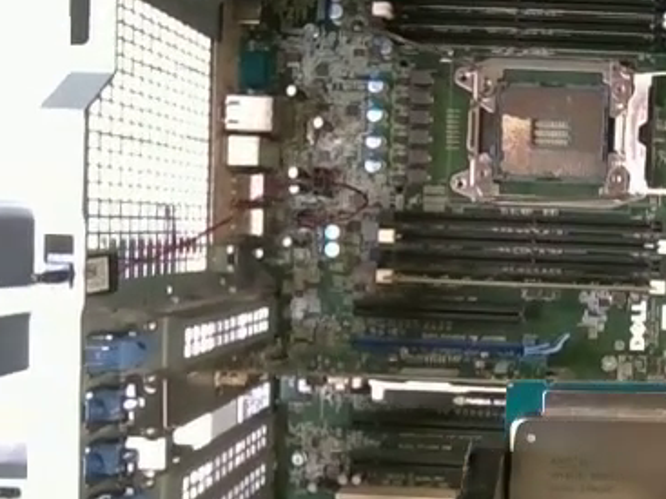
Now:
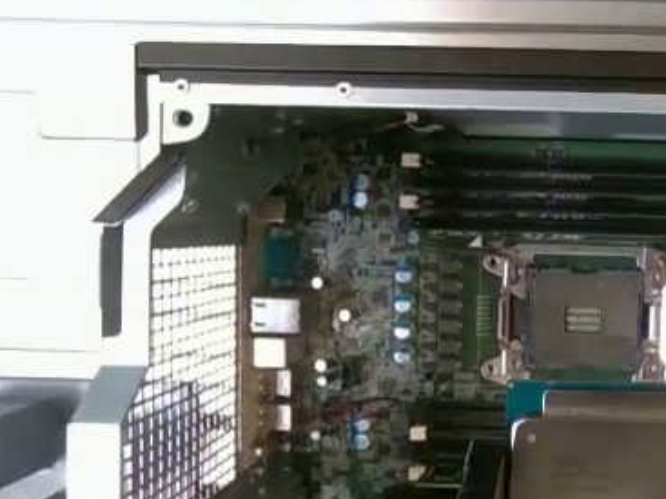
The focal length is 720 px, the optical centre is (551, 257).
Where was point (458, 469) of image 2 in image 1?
[426, 275]
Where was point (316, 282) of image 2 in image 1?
[291, 90]
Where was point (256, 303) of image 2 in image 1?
[231, 101]
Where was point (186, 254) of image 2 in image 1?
[158, 17]
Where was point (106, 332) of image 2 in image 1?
[74, 40]
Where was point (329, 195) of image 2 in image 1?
[305, 10]
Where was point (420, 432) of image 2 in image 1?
[388, 235]
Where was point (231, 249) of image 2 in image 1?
[206, 40]
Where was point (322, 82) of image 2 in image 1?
out of view
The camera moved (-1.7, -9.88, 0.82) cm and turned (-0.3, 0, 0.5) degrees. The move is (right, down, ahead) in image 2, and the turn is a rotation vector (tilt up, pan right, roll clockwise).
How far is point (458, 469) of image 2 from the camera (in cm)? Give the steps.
Same point in image 1: (426, 275)
Lens distortion: small
With the camera's turn undone = (426, 275) rotated by (0.3, 0, -0.5) degrees = (426, 272)
Shift in y = 272 - 469 = -197 px
Pixels from centre = 272 - 257 = 15 px
Depth = (focal length * move down - pixels from centre * move ahead) / shift = (720 * (-9.88) - 15 * 0.82) / (-197) = (-7113.6 - 12.3) / (-197) = -7125.9 / (-197) = 36.2 cm
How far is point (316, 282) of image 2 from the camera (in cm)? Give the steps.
Same point in image 1: (291, 90)
Lens distortion: small
With the camera's turn undone = (291, 90) rotated by (0.3, 0, -0.5) degrees = (289, 88)
Shift in y = 88 - 282 = -194 px
Pixels from centre = 88 - 257 = -169 px
Depth = (focal length * move down - pixels from centre * move ahead) / shift = (720 * (-9.88) - (-169) * 0.82) / (-194) = (-7113.6 - (-138.58)) / (-194) = -6975.02 / (-194) = 36.0 cm
